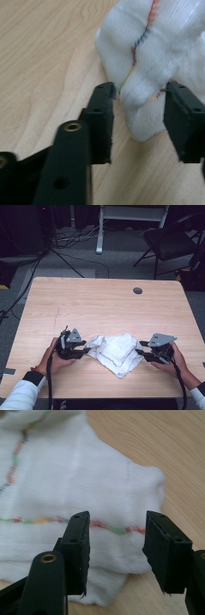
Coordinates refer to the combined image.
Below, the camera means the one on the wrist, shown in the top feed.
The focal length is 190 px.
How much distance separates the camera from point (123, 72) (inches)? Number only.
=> 4.6
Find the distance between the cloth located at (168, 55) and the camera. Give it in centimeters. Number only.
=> 9.3
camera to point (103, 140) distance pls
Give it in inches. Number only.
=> 3.2
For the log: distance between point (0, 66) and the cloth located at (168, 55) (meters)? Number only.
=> 0.145
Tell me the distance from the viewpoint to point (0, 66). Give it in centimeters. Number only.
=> 17.2
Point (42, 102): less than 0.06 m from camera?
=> No.
